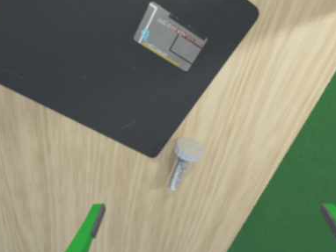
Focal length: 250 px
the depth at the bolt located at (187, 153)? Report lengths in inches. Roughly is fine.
Around 15 inches

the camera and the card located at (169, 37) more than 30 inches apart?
No

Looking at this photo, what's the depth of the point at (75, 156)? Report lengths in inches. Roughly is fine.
Around 18 inches

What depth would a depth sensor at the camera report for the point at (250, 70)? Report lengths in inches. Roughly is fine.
Around 14 inches

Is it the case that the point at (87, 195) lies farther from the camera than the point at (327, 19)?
Yes

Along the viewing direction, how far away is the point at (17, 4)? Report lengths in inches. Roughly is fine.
Around 13 inches

